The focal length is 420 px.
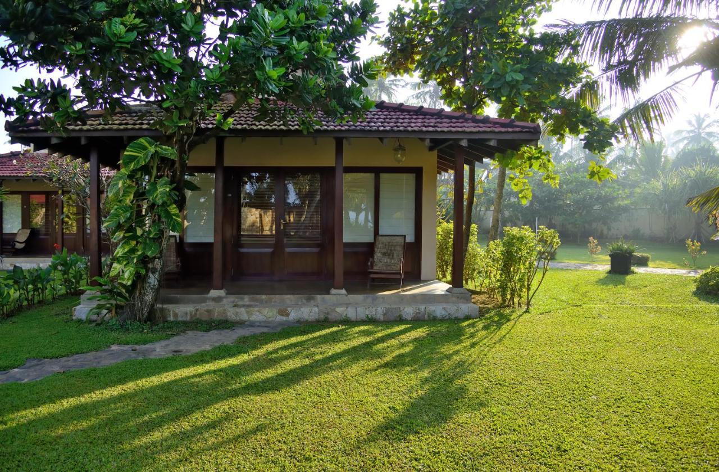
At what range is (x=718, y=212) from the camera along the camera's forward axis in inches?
342

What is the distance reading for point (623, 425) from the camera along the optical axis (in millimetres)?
3324

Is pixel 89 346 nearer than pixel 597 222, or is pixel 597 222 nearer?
pixel 89 346

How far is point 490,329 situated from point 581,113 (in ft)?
17.3

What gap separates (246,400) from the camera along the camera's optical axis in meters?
3.72

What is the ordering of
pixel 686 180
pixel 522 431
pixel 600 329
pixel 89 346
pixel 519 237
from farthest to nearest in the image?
pixel 686 180
pixel 519 237
pixel 600 329
pixel 89 346
pixel 522 431

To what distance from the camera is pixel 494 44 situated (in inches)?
360

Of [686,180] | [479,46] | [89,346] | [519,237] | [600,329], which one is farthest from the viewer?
[686,180]

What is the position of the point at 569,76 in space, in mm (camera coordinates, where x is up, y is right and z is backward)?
(3165, 4188, -8406)

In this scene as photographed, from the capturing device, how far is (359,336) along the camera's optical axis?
5.90 m

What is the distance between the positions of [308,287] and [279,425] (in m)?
4.54

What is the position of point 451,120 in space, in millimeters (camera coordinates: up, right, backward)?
(1991, 1590, -7266)

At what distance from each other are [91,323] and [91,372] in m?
2.38

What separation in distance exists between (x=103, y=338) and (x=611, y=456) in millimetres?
5836

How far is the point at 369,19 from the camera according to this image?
5.69 meters

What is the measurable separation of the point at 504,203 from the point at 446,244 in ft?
72.1

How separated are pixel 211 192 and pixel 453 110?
6498 mm

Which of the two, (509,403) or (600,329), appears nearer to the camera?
(509,403)

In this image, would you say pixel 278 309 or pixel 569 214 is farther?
pixel 569 214

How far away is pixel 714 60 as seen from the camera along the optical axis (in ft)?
28.6

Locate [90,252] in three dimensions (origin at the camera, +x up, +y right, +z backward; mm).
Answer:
(-276, -4396, -6906)

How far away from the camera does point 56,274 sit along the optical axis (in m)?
9.45

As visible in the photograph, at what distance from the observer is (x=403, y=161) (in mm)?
8531
